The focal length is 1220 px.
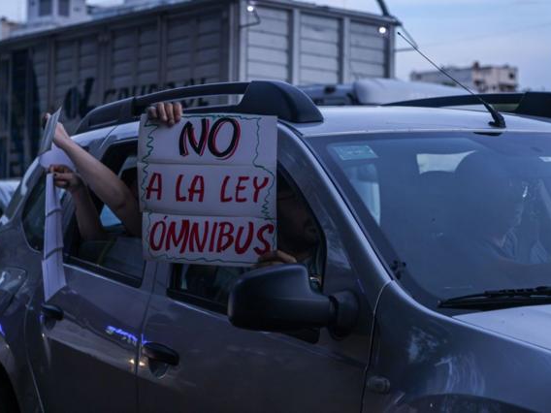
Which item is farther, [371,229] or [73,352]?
[73,352]

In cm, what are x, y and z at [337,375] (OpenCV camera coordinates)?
(16, 44, 316)

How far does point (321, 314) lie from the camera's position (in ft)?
10.2

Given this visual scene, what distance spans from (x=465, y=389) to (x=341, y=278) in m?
0.57

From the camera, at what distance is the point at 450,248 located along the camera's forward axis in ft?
11.0

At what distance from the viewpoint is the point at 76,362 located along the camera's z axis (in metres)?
4.41

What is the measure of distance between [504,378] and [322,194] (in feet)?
2.89

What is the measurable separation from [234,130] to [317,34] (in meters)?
13.4

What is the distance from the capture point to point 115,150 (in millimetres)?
4823

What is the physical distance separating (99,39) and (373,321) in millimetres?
16265

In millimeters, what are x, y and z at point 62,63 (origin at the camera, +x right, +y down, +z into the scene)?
(-3456, -2323, 19801)

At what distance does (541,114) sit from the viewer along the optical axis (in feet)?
14.7

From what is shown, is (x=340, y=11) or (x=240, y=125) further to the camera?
(x=340, y=11)

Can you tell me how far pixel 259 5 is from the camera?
1605 centimetres

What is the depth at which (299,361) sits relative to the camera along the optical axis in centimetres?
329

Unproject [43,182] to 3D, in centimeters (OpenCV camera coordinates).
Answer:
(-102, -10, 534)

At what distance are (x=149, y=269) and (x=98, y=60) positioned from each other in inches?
596

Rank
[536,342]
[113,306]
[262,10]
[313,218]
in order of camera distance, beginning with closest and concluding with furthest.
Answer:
[536,342] → [313,218] → [113,306] → [262,10]

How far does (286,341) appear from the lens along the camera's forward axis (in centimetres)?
337

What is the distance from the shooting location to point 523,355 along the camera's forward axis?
2796mm

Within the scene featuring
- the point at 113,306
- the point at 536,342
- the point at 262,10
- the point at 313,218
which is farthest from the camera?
the point at 262,10

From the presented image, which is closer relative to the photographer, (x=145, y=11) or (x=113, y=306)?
(x=113, y=306)

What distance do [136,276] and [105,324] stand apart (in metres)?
0.20
